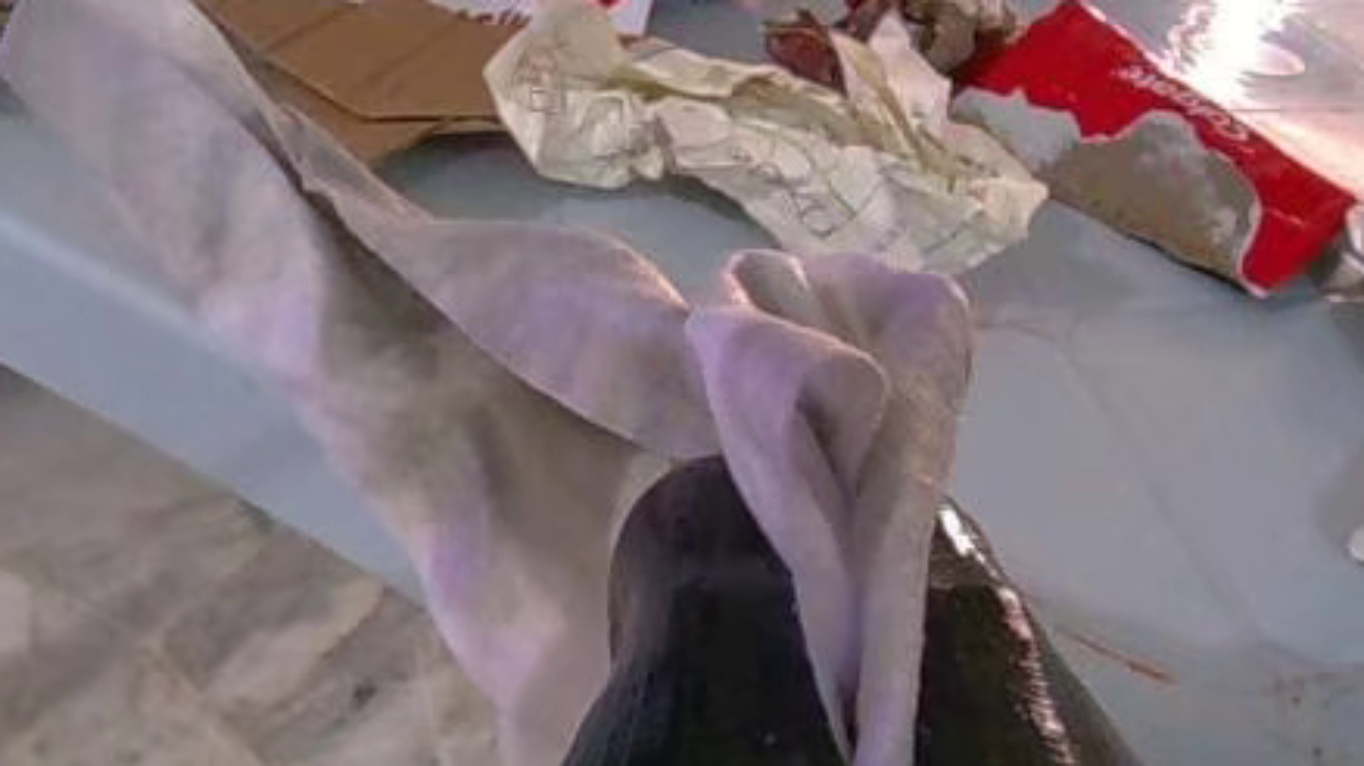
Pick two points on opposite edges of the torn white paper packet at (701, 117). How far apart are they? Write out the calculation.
Actual span ~ 12.8 cm
Edges: (490, 88), (1021, 162)
Apparent span = sqrt((1021 - 490)**2 + (162 - 88)**2) = 536 px
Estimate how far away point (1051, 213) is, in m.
0.348
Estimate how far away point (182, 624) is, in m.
1.097
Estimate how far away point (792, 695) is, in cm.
6.3
